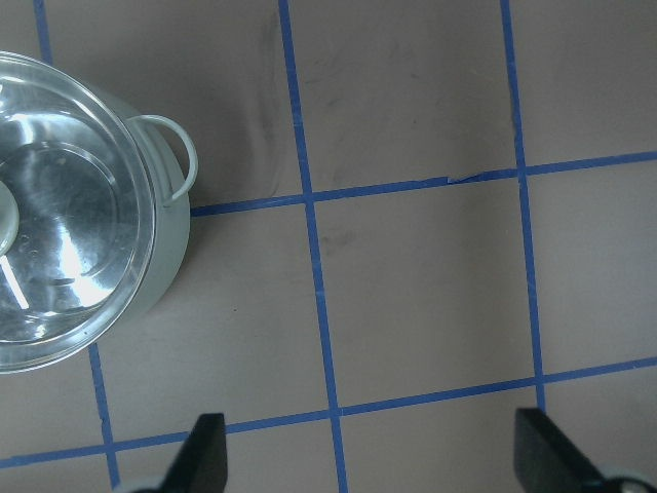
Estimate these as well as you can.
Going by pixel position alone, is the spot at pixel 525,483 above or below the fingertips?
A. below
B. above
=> A.
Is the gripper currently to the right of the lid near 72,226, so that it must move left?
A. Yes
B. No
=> A.
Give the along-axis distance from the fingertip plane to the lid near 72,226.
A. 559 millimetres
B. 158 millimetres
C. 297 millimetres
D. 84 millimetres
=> C.
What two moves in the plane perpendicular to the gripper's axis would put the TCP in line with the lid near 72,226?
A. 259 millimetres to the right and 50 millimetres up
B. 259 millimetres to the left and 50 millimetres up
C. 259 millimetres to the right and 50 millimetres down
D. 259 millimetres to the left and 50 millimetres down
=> B.
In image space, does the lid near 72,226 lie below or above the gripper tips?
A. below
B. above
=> B.
